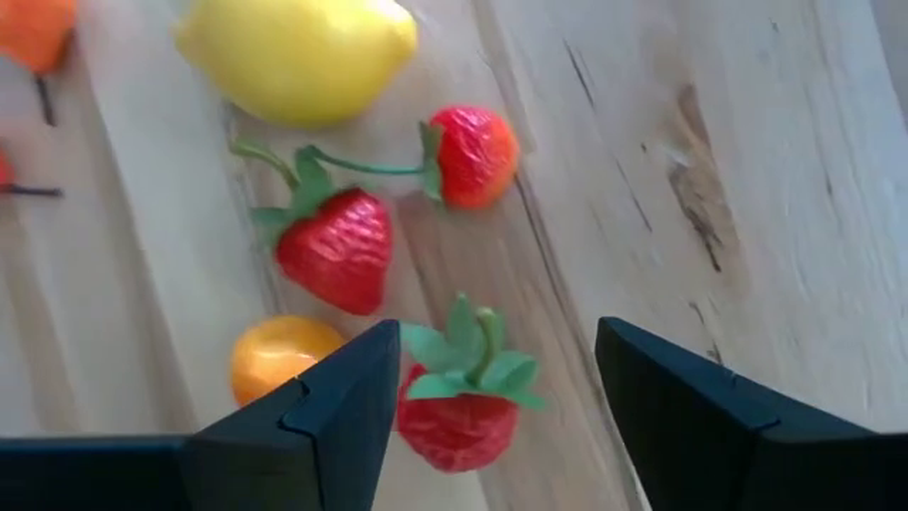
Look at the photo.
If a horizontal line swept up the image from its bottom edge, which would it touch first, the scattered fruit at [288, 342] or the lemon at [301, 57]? The scattered fruit.
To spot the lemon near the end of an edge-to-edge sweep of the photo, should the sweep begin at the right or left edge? Right.
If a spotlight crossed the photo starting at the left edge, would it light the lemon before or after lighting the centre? Before.
